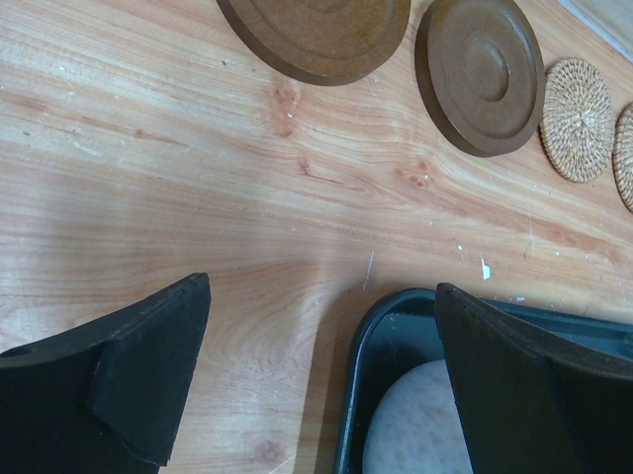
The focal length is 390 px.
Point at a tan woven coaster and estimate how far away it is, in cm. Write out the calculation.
Pixel: (577, 125)
Opposite edges: (577, 58), (577, 182)
Size in the image = 182 - 58 = 124 px
True size ≈ 9.6 cm
Depth = focal length · true size / size in the image = 390 · 9.6 / 124 = 30.2 cm
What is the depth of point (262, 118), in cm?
18.6
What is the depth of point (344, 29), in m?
0.196
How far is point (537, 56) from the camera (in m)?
0.265
